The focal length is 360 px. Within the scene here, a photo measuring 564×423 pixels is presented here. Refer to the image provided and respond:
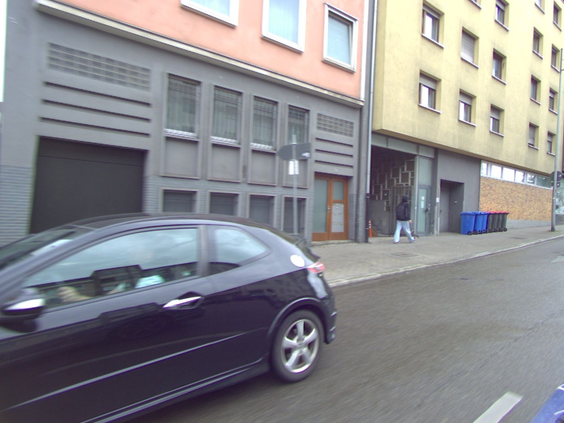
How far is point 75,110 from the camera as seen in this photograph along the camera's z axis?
7569 millimetres

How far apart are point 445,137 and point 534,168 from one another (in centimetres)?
1169

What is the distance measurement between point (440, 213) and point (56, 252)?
16672 millimetres

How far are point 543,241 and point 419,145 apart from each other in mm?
6470

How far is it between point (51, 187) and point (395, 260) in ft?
27.8

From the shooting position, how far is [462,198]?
718 inches

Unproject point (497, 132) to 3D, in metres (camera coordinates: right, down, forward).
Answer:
(11.10, -3.90, 18.74)

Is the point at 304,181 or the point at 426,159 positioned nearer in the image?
the point at 304,181

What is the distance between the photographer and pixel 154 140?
863 centimetres

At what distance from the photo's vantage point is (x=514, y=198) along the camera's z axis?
2151 cm

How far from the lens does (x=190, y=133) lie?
9268mm

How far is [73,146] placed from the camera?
7.86 meters

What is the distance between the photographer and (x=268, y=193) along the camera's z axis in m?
10.6

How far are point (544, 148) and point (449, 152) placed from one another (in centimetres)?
1085

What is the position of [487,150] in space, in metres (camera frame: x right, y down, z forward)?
(10.24, -2.93, 18.15)

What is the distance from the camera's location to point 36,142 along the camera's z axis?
24.4 ft

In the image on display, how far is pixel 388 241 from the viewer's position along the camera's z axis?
45.0ft

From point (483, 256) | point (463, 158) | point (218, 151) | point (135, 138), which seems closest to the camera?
point (135, 138)

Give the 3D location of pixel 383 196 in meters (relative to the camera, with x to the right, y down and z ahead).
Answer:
(5.29, -0.72, 18.83)

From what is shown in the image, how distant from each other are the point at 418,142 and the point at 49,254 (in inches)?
613

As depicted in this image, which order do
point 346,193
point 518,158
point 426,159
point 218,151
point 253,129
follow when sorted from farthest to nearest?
point 518,158
point 426,159
point 346,193
point 253,129
point 218,151

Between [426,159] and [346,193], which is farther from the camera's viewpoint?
[426,159]
